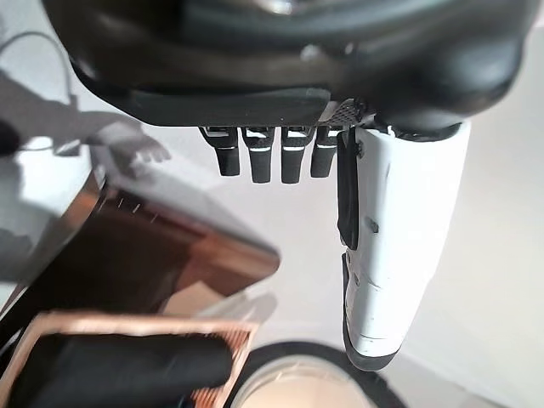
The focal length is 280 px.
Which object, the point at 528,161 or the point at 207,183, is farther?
the point at 528,161

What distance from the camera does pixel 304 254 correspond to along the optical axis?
43.83 inches

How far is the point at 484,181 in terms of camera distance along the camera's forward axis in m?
1.465

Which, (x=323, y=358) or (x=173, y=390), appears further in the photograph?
(x=323, y=358)

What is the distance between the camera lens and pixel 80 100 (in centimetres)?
54.1

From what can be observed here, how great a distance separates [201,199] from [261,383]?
46.2cm

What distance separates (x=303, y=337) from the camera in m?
1.210

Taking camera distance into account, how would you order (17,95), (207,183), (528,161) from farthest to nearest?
(528,161) → (207,183) → (17,95)

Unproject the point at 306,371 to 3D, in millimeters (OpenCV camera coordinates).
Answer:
(52, 339, 543)

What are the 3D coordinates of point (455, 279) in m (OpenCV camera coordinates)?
(0.981, 0.443, 1.535)

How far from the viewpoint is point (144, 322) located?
0.284 m

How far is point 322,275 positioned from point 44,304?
101.4 cm

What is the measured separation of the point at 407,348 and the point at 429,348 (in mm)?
140

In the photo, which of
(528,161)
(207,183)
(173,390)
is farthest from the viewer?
(528,161)

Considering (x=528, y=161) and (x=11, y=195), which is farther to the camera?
(x=528, y=161)

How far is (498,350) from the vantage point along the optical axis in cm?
133.8

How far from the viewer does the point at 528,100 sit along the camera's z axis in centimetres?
135.1

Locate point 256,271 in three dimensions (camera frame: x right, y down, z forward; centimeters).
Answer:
(-3.9, 11.7, 45.0)

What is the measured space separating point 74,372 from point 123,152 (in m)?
0.481

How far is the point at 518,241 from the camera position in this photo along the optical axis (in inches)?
51.83

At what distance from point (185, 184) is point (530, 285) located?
1571 mm

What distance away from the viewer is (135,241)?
31.4 centimetres

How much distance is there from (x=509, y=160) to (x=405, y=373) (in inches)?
50.09
